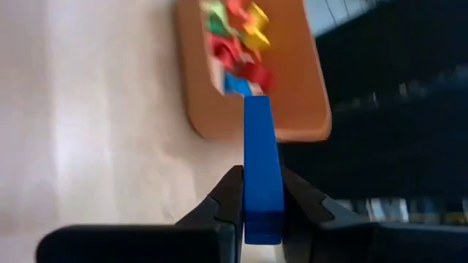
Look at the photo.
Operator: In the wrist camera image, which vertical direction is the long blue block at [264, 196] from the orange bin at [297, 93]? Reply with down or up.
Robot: down
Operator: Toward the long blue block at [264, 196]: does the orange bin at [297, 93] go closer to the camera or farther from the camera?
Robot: closer
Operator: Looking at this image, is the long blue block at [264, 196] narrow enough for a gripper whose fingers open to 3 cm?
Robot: yep
